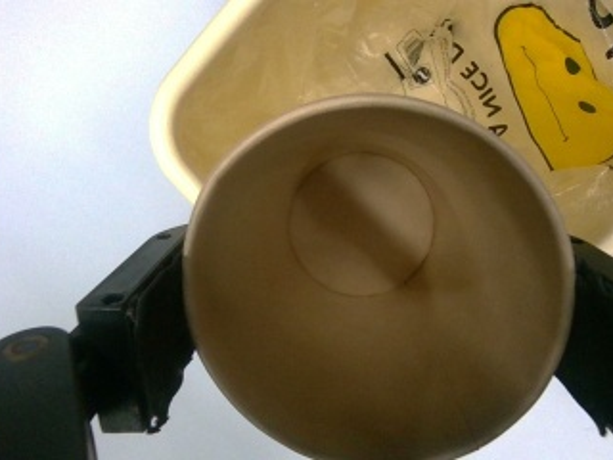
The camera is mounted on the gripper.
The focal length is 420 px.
Find a yellow smiley and give the pixel. If it isn't there, say N/A.
(564, 87)

Could you figure out which of the spot at (590, 217) and the spot at (77, 230) is farther away?
spot at (77, 230)

